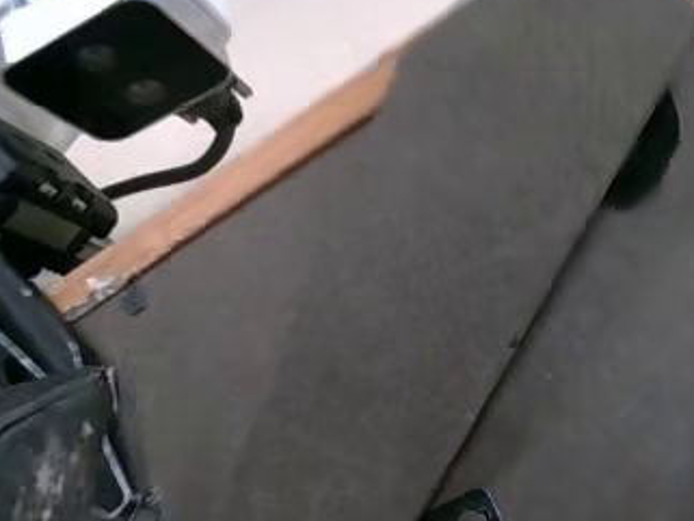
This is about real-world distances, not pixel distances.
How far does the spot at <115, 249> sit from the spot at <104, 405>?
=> about 2.9 inches
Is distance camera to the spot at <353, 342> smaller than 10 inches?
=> yes
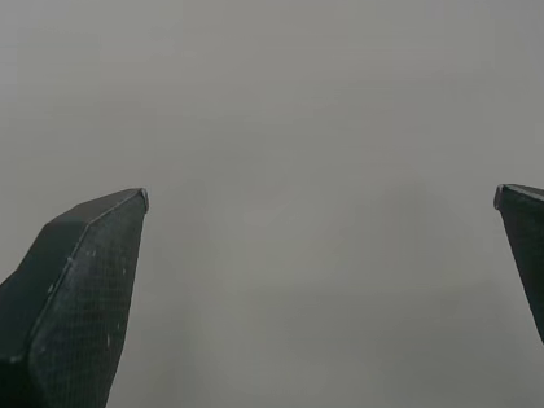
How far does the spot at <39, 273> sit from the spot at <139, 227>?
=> about 1.3 inches
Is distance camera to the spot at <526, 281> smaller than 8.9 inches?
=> yes
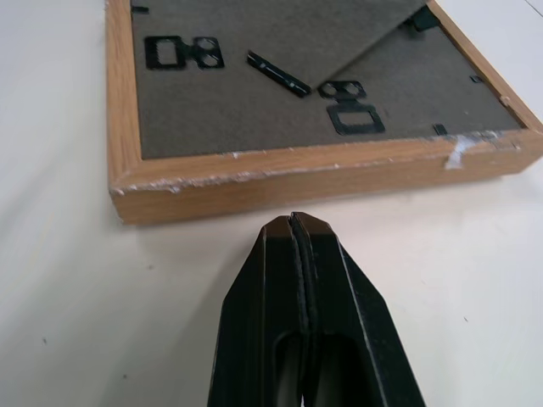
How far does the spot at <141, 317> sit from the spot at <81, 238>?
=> about 1.3 inches
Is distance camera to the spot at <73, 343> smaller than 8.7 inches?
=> yes
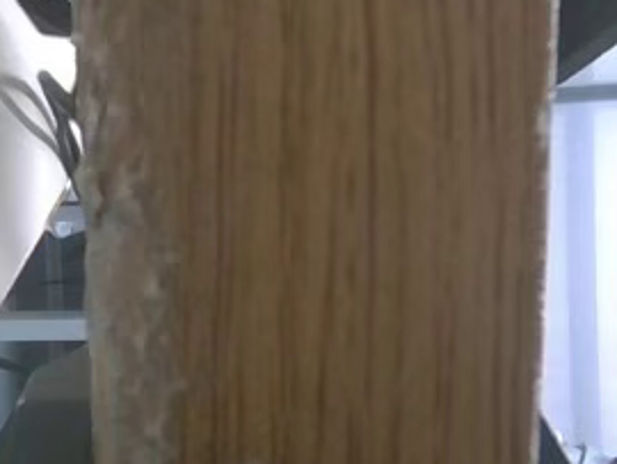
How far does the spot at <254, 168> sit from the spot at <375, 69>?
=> about 0.4 inches
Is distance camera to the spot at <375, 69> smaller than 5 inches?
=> yes
